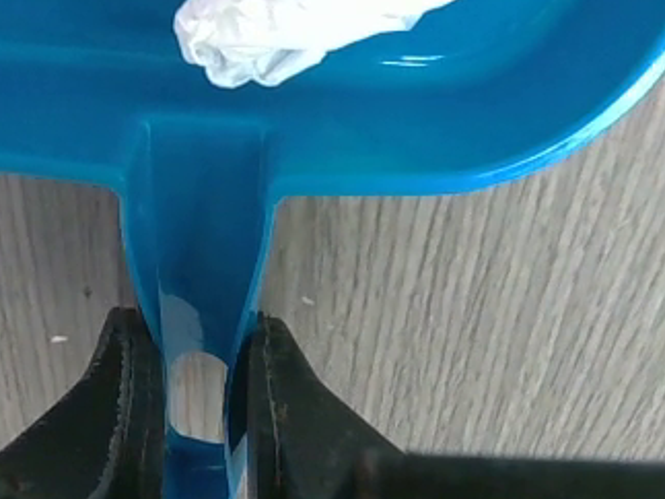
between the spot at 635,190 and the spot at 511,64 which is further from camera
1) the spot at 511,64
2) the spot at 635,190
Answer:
2) the spot at 635,190
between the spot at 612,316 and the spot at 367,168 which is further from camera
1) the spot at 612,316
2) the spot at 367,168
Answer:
1) the spot at 612,316
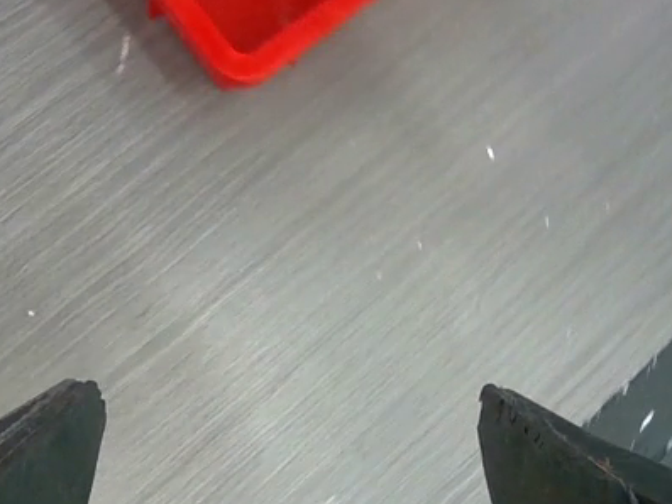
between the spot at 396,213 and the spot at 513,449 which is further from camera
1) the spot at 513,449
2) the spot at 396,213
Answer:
2) the spot at 396,213
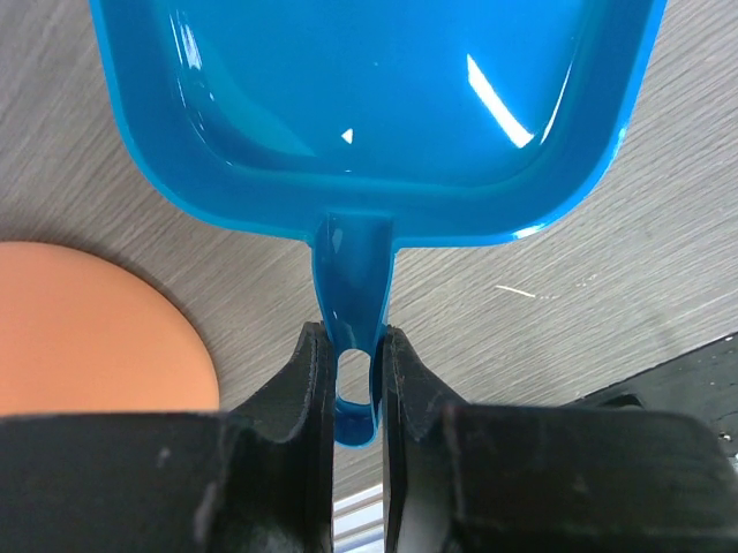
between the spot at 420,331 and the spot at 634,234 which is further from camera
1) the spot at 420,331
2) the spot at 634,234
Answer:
1) the spot at 420,331
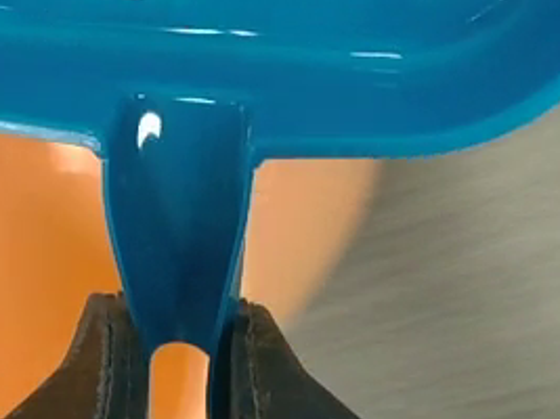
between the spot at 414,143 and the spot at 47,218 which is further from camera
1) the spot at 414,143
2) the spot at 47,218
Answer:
2) the spot at 47,218
